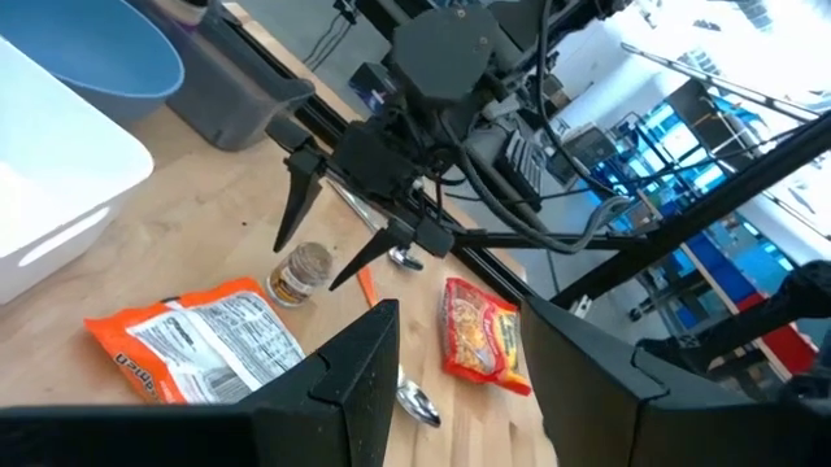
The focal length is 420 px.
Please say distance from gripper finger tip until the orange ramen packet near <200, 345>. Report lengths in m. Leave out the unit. 0.229
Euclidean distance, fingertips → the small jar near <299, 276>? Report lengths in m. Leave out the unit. 0.267
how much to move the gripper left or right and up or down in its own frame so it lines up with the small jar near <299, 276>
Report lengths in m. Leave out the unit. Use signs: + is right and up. [-0.111, -0.096]
